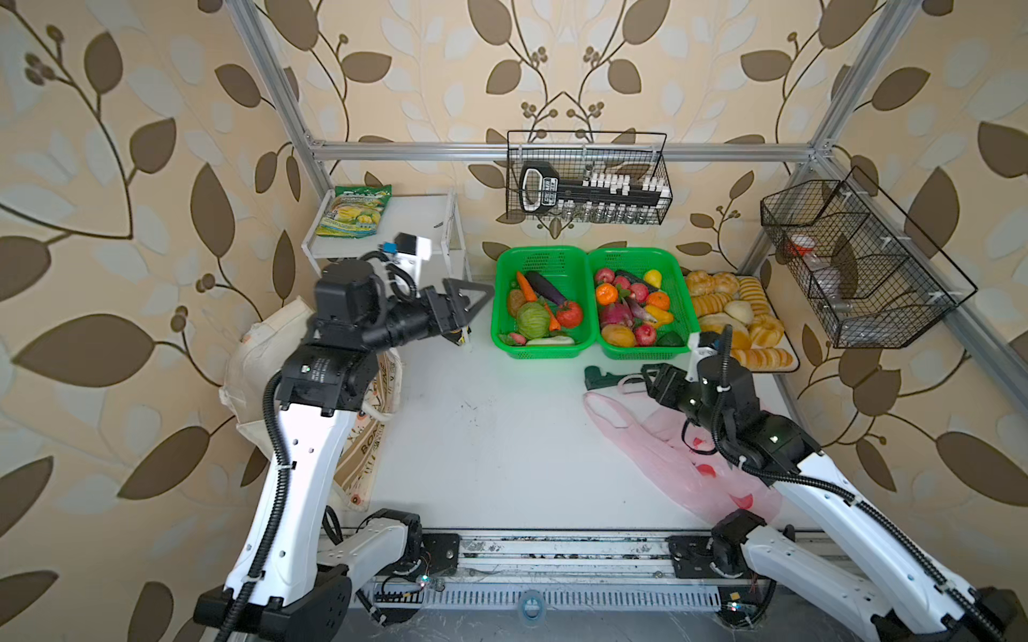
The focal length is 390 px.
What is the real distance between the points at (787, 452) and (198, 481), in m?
0.876
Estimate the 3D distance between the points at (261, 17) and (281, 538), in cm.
91.4
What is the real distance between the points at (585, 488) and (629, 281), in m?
0.593
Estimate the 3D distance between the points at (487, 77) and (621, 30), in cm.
27.9
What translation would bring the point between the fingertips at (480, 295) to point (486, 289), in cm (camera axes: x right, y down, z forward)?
1.4, -0.5, -4.2
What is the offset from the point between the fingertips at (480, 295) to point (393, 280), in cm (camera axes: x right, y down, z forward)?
-10.7, -1.5, -7.2
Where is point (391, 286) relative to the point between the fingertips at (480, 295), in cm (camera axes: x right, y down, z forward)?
-10.9, -0.7, -7.3
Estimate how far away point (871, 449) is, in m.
0.795
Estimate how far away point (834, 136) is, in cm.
88.6
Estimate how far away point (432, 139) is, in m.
0.919
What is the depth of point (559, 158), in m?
0.934
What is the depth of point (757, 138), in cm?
92.3
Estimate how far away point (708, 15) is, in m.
0.746
